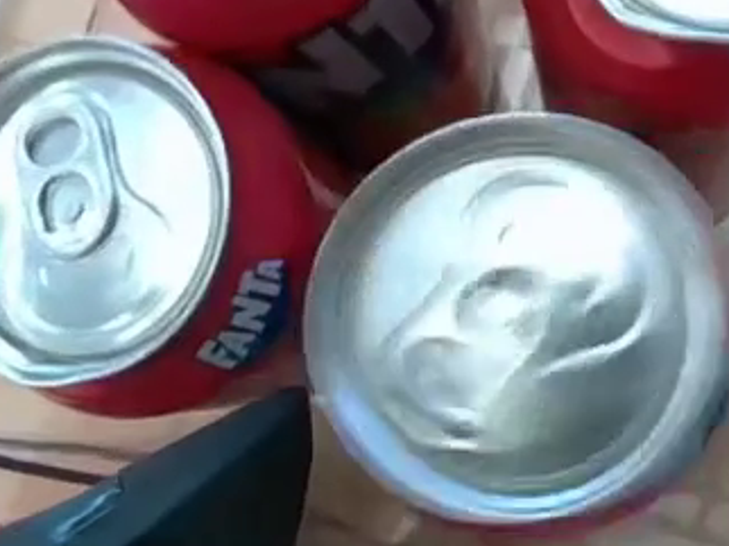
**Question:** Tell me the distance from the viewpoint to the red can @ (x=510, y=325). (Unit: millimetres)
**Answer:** Roughly 95 mm from the viewpoint.

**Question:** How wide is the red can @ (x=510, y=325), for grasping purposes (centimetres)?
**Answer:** Around 5.7 cm, I'd say.

